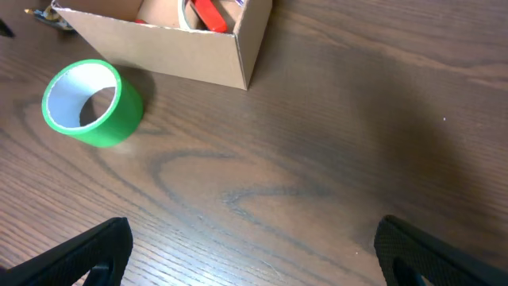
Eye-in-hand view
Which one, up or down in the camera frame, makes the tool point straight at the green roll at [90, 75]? up
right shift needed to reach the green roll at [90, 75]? no
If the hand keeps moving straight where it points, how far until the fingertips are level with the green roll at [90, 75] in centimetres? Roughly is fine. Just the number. 23
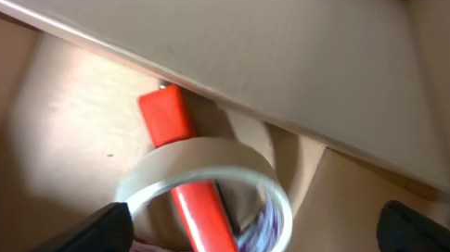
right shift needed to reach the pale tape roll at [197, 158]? no
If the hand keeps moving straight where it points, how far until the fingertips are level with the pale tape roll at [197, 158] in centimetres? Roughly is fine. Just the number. 4
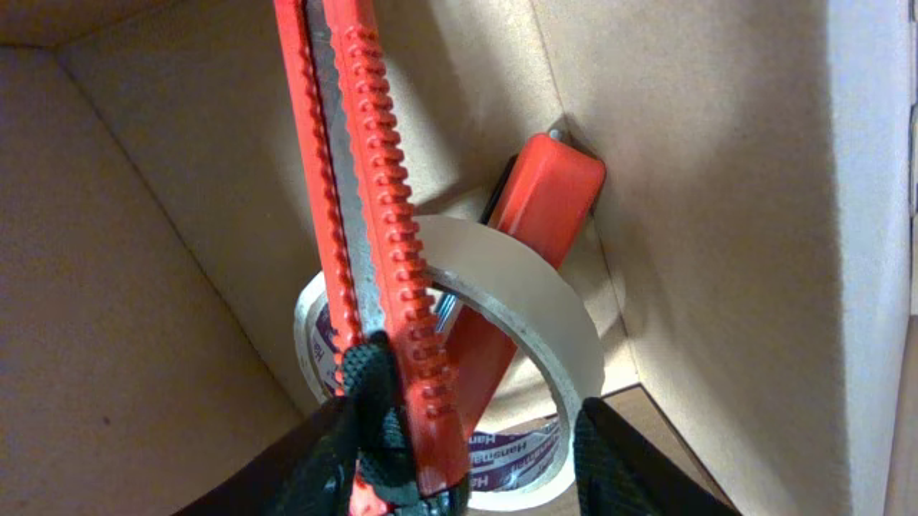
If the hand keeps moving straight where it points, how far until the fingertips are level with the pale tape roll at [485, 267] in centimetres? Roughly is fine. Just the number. 2
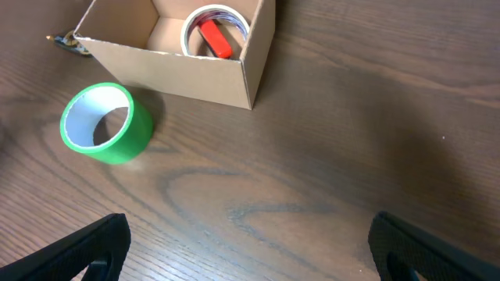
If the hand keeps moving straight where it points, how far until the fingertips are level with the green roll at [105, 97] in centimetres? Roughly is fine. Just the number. 24
